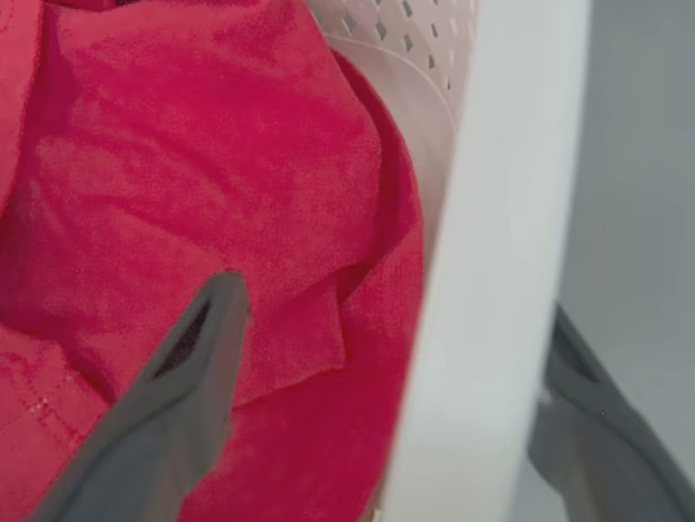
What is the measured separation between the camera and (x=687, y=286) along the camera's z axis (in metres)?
0.221

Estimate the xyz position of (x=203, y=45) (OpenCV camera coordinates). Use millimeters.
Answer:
(-38, -56, 164)

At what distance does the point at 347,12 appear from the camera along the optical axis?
0.643ft

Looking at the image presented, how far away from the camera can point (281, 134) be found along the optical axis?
0.542ft

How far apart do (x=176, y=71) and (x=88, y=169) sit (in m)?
0.034

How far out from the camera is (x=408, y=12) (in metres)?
0.183

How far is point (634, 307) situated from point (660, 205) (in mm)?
38

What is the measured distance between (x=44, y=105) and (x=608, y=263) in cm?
18.9

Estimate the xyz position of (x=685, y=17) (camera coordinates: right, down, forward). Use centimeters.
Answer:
(12.8, -9.2, 23.1)

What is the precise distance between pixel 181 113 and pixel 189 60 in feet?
0.047

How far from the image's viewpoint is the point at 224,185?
0.162 m

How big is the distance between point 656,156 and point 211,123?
0.529 feet

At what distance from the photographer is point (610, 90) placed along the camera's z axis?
0.765 ft

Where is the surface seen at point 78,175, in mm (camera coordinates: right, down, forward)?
(-70, -22, 166)

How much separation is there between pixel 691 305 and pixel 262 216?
157 mm

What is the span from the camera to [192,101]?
6.54 inches

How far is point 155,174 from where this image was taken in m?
0.164

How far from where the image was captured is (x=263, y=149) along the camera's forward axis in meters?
0.164
